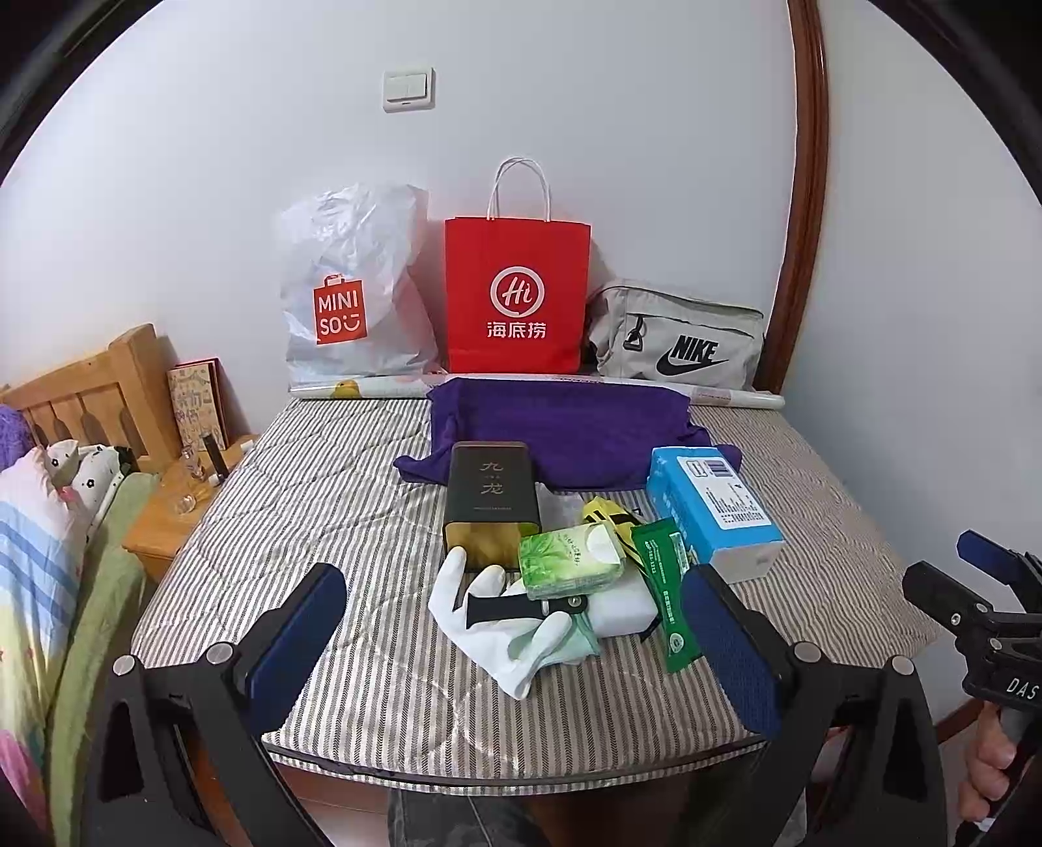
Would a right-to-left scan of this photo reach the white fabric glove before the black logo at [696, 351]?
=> no
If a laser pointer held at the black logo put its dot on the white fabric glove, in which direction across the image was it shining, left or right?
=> left
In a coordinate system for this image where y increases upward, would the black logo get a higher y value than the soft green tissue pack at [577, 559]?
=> yes
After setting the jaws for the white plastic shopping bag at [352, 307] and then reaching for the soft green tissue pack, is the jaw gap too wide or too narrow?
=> too wide
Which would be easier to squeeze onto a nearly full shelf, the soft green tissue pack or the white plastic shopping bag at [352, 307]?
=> the soft green tissue pack
